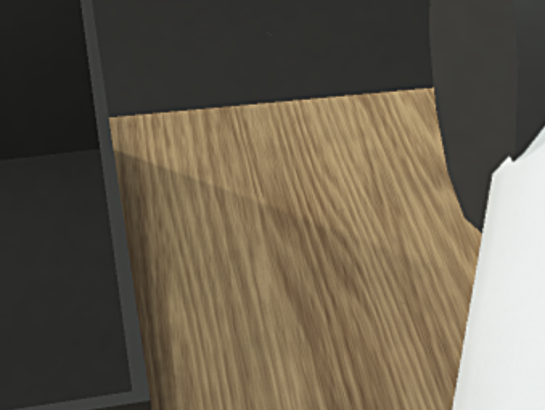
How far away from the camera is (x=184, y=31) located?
2647 millimetres

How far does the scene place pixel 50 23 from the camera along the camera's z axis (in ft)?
2.001

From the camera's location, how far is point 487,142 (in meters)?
0.276

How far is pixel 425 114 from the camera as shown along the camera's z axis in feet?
2.238

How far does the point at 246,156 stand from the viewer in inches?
25.77
